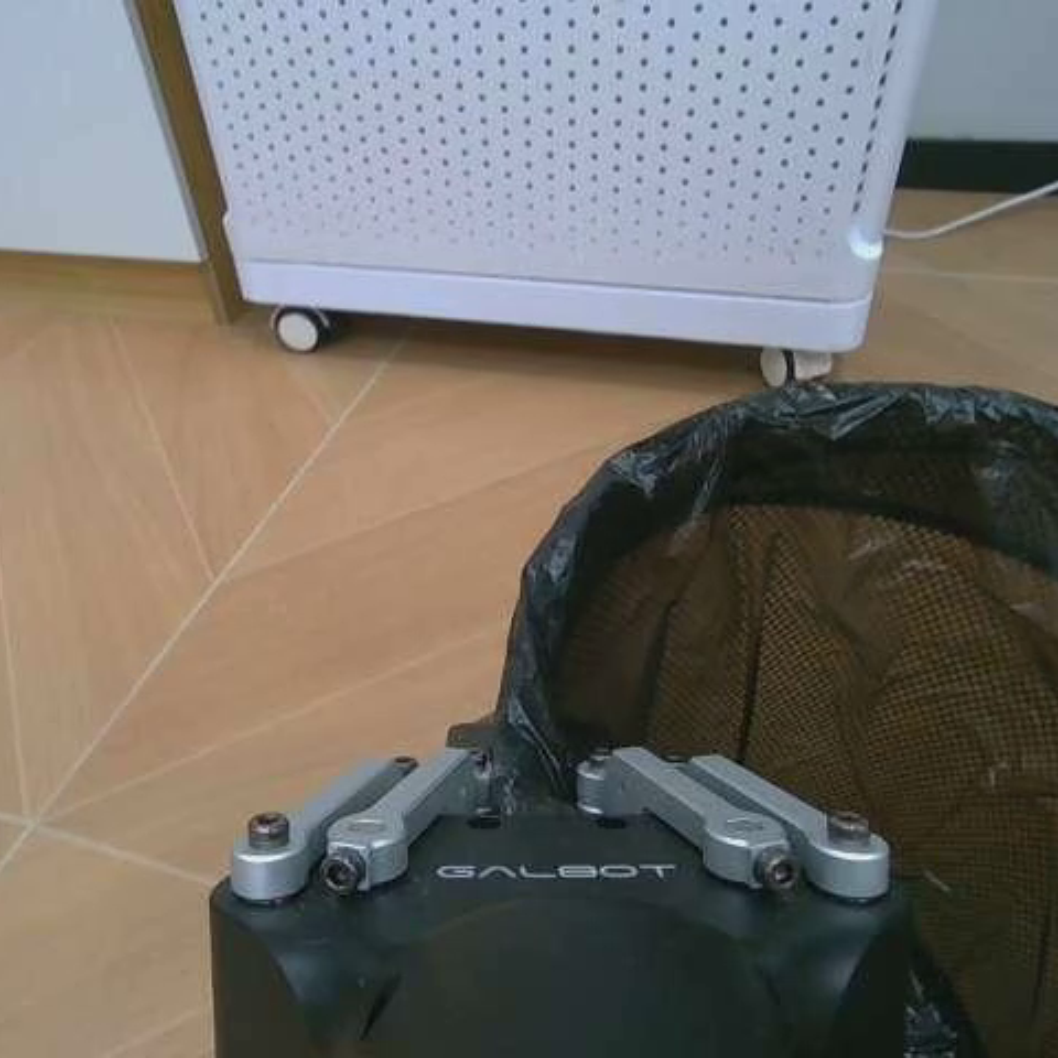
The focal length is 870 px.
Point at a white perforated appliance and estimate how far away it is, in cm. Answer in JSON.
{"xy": [673, 170], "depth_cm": 63.6}
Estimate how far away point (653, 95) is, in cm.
60.7
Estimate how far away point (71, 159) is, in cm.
82.3
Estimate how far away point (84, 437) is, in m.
0.776
